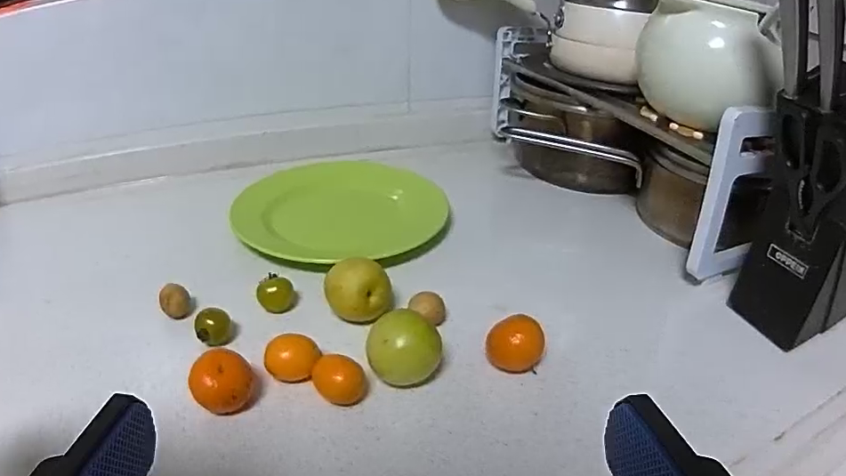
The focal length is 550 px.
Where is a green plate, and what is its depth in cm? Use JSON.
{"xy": [335, 210], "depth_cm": 58.2}
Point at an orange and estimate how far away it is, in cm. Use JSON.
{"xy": [513, 342], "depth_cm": 35.5}
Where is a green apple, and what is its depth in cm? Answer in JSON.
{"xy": [405, 346], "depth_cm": 34.0}
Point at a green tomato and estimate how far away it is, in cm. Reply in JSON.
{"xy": [276, 290], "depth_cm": 42.4}
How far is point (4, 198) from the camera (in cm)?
61.6
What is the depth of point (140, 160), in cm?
65.9
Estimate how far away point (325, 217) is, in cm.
56.9
